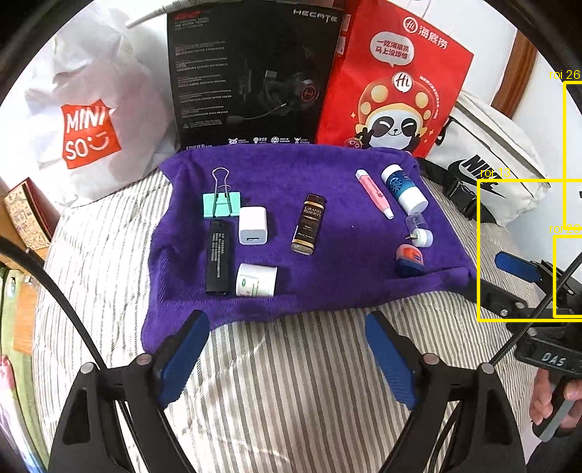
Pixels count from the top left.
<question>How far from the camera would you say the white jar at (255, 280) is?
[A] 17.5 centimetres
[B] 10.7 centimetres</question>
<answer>A</answer>
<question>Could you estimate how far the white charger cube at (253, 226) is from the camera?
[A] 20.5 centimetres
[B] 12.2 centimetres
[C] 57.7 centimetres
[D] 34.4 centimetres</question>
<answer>A</answer>
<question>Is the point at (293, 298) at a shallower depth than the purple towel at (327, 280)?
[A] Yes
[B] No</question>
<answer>A</answer>
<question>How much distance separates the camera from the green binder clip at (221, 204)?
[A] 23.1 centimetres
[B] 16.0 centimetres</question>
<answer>A</answer>
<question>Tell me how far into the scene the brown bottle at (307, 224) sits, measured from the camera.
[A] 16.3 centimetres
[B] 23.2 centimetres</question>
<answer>B</answer>
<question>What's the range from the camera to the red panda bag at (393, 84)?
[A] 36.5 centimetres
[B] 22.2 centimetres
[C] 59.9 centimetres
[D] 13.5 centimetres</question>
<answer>B</answer>
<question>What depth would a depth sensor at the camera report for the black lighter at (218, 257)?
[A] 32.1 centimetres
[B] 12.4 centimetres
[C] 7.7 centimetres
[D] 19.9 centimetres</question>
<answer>D</answer>
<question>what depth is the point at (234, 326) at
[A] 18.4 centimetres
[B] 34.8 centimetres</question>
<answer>A</answer>
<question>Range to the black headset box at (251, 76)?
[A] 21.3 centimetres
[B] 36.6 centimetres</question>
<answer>A</answer>
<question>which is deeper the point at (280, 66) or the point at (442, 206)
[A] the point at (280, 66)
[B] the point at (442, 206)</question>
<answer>B</answer>
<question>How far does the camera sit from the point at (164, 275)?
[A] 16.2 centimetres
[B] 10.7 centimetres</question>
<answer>A</answer>
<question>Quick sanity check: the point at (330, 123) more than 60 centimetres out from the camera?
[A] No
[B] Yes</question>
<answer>A</answer>
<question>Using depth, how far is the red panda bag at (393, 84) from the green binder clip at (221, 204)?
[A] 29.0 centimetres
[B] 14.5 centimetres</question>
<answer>A</answer>
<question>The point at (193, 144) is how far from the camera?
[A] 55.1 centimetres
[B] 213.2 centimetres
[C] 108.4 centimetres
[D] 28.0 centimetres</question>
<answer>D</answer>
